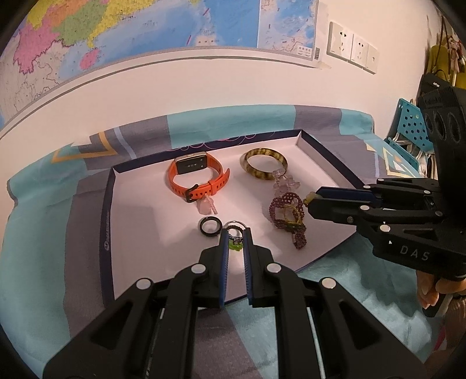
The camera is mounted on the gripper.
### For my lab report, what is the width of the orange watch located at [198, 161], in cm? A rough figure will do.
7 cm

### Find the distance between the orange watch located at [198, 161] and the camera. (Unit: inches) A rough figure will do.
9 in

